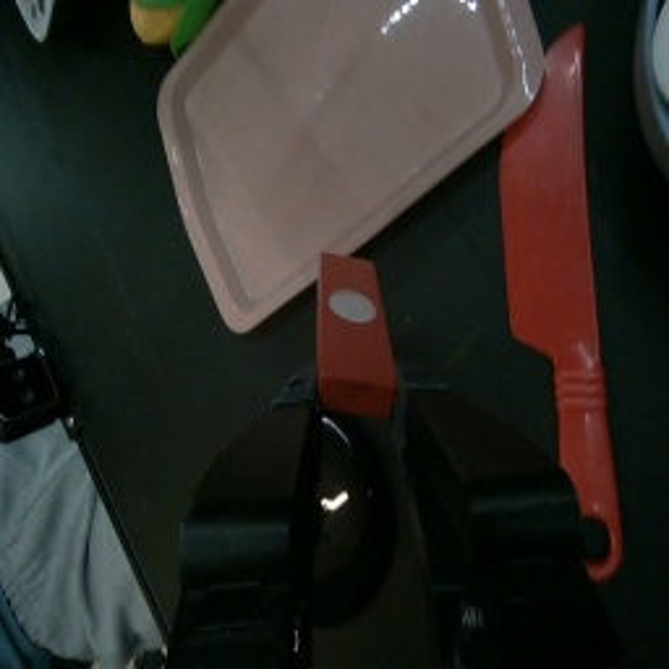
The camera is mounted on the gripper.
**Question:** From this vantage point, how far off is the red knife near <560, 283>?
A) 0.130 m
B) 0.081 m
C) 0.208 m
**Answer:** C

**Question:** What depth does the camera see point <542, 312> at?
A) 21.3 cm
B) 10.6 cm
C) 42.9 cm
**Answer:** A

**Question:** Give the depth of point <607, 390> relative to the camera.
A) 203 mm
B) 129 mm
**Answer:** A

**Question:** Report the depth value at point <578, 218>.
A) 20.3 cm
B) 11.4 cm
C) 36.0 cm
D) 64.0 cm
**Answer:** A

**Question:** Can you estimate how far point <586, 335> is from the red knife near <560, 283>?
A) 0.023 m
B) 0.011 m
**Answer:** A

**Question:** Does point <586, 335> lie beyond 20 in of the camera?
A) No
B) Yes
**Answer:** A

